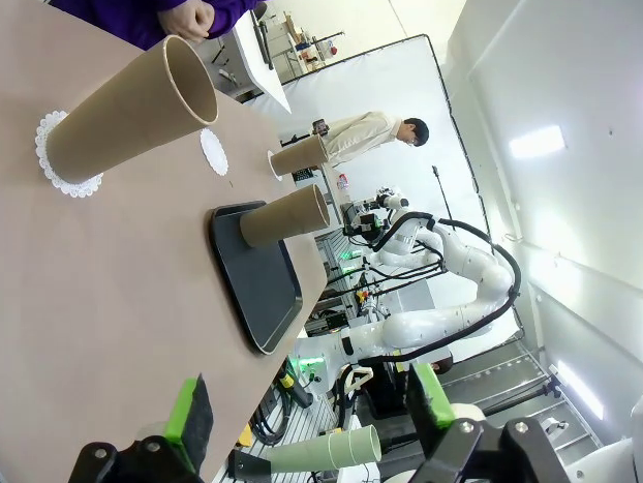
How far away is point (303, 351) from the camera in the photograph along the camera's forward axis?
3.717ft

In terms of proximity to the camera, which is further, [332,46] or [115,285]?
[332,46]

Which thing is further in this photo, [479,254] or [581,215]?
[581,215]

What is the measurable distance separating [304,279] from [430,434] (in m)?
0.924

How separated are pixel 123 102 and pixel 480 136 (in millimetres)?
4710

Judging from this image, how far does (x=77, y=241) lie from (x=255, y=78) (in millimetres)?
1203

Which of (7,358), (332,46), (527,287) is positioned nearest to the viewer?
(7,358)

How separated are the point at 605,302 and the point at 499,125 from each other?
7.385ft

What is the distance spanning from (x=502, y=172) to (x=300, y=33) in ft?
10.301

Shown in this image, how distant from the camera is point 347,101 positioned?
4.255m

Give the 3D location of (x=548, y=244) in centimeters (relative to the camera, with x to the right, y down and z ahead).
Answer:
(221.2, 2.2, 319.7)

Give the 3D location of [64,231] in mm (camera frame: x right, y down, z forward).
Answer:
(-230, -10, 282)

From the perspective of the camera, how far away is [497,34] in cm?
293.2

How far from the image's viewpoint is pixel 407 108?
4.175m

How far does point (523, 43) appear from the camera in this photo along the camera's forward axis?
2.540 metres

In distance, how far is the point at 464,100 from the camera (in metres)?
4.276

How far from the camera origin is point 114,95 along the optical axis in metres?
0.250

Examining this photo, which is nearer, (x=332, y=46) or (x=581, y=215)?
(x=581, y=215)

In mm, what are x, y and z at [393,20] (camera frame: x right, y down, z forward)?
(992, -3013, 4439)

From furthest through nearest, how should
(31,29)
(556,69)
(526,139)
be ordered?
(526,139), (556,69), (31,29)

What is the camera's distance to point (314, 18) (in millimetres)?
4572

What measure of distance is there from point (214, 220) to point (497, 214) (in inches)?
175.39

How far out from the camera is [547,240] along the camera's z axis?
10.513 ft
